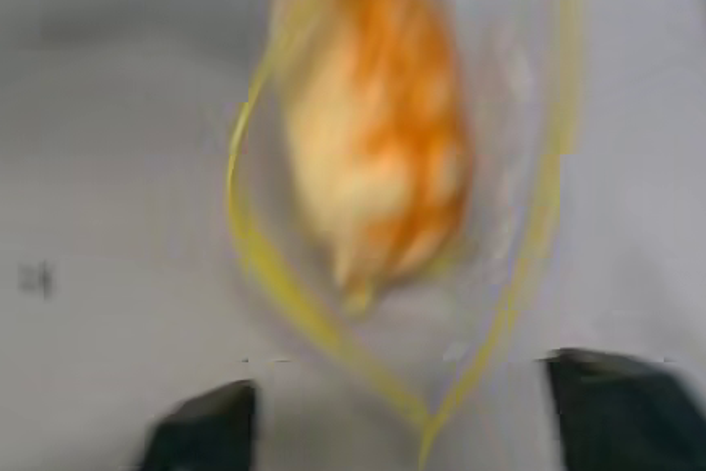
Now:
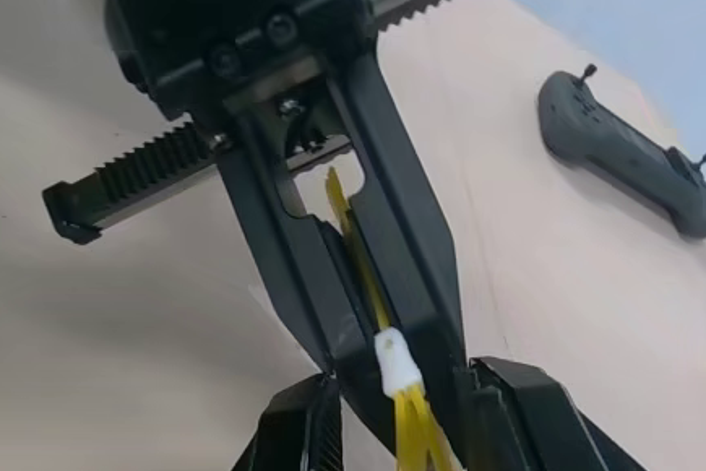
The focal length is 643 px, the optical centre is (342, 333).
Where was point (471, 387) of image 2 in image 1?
on the gripper
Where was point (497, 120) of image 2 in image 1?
out of view
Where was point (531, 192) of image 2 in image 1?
out of view
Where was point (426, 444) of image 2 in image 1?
moved
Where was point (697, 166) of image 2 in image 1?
out of view
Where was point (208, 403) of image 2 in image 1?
[152, 126]
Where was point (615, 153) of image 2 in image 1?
out of view
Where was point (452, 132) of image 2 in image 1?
out of view
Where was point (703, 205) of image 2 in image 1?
out of view
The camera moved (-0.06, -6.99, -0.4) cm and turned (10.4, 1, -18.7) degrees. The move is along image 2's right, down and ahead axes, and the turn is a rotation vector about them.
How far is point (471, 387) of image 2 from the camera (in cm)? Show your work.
In image 1: it moves with the camera, so can't triangulate
Depth ≈ 8.8 cm
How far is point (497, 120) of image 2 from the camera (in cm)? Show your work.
In image 1: out of view, so can't triangulate
Depth ≈ 47.9 cm
